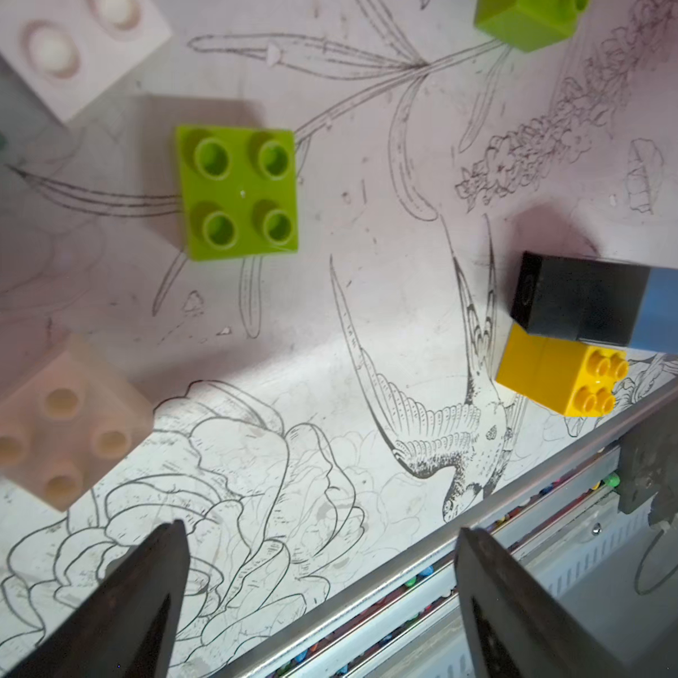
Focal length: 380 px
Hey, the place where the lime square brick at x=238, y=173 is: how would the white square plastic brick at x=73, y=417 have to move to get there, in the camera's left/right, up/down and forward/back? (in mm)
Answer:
Right 42 millimeters, up 60 millimeters, forward 2 millimeters
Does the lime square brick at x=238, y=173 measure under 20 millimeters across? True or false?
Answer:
False
